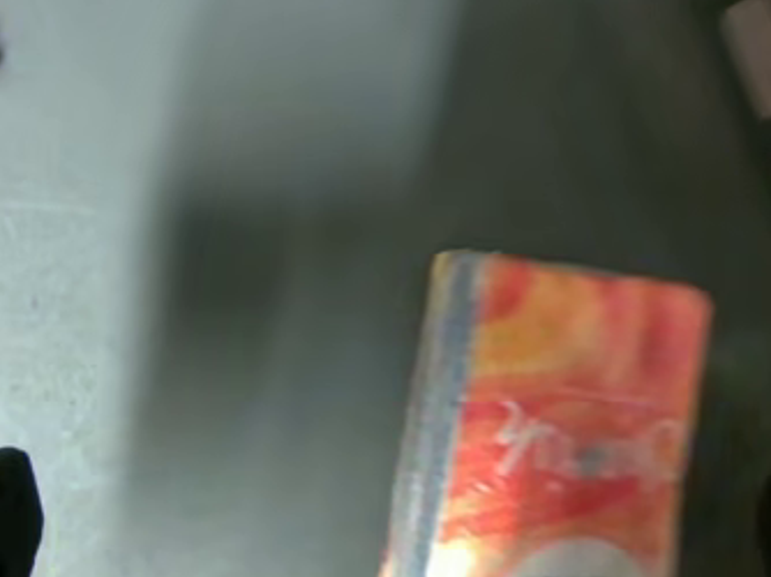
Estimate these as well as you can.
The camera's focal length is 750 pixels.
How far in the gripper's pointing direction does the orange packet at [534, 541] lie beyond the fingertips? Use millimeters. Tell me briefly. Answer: Close to 26 mm.
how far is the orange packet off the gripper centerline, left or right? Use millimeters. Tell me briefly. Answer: Close to 25 mm right.
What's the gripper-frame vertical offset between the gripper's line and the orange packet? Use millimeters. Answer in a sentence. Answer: Shift 39 mm down to line up.
